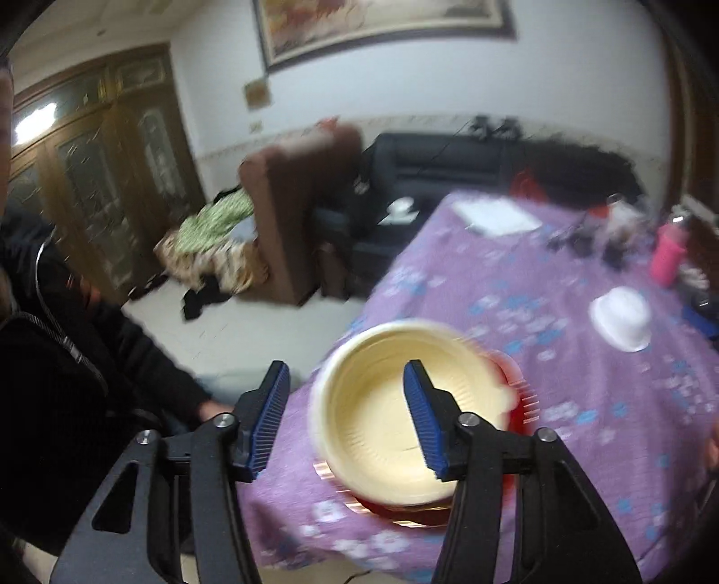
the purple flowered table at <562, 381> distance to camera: 0.248 metres
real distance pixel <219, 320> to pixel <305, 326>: 0.614 metres
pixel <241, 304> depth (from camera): 1.751 metres
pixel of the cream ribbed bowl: <373, 427>
